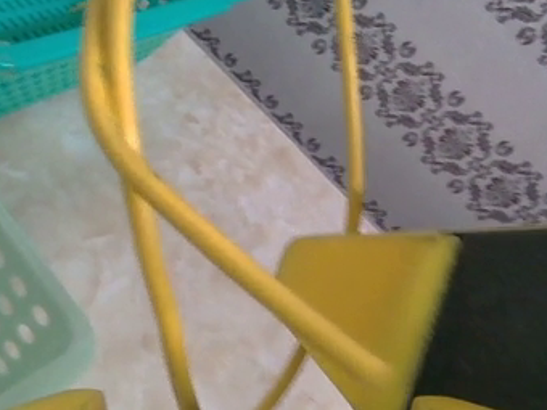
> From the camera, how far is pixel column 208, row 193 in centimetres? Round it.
Pixel column 208, row 193 appears at a camera distance of 45 centimetres.
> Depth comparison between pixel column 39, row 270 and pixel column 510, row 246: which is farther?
Of pixel column 39, row 270 and pixel column 510, row 246, the camera is farther from pixel column 39, row 270.
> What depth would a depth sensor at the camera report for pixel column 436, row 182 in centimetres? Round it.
Seen from the camera, pixel column 436, row 182 lies at a depth of 59 centimetres.
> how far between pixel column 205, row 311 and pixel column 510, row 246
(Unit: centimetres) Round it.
Between pixel column 205, row 311 and pixel column 510, row 246, the distance is 30 centimetres.
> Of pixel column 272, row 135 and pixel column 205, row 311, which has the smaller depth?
In this photo, of pixel column 272, row 135 and pixel column 205, row 311, the one closer to the camera is pixel column 205, row 311.
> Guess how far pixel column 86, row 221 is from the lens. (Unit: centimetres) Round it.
The distance from the camera to pixel column 86, row 221 is 37 centimetres.
